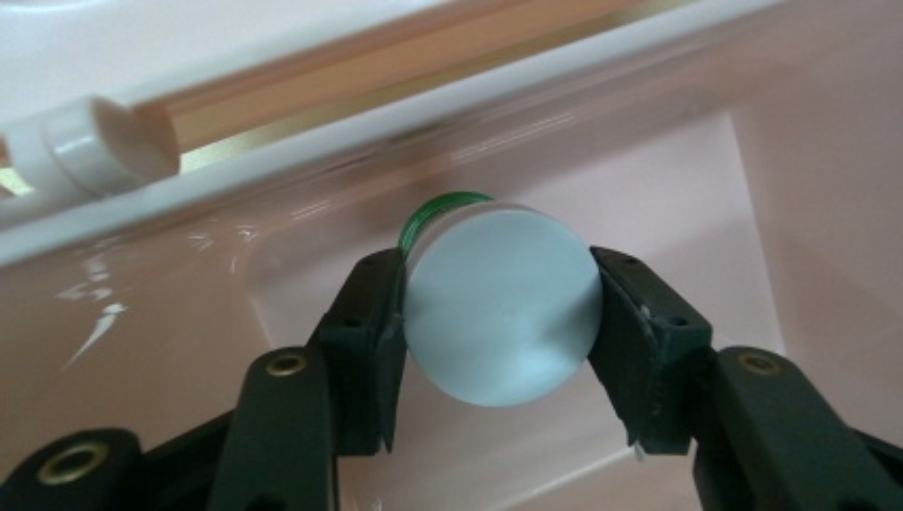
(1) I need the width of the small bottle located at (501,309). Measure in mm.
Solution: 37
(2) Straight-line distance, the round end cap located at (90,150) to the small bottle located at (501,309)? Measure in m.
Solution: 0.062
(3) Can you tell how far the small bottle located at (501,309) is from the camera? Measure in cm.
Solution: 8.3
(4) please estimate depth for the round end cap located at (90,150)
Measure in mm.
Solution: 41
